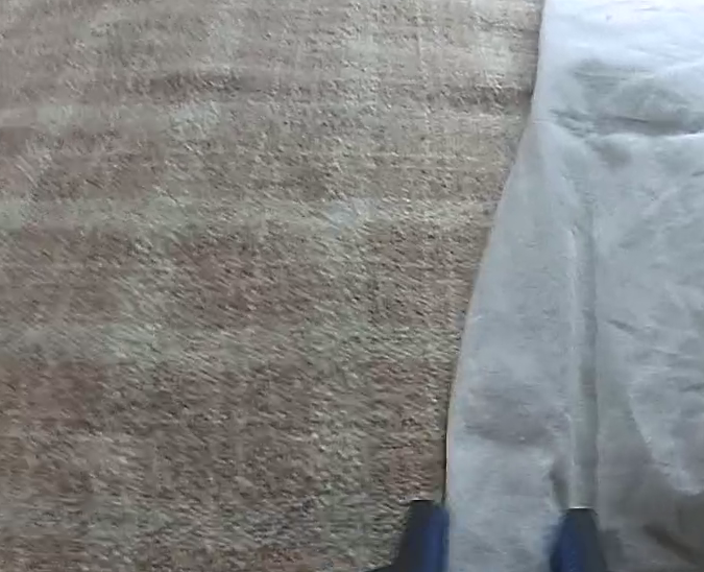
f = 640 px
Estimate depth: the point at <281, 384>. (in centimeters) 14 cm from the camera.
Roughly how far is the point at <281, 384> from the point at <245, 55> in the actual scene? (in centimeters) I get 12 cm.
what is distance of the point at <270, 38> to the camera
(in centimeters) Somewhere near 21 cm.
